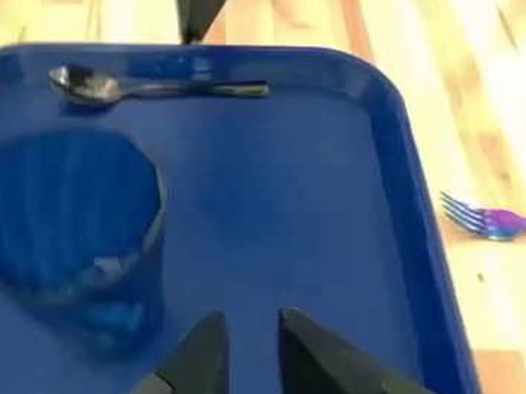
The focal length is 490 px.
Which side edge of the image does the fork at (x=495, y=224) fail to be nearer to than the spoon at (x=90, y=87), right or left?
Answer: left
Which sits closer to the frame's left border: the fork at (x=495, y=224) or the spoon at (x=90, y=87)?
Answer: the spoon
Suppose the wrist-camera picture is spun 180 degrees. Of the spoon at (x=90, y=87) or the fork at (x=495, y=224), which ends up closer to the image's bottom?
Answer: the spoon
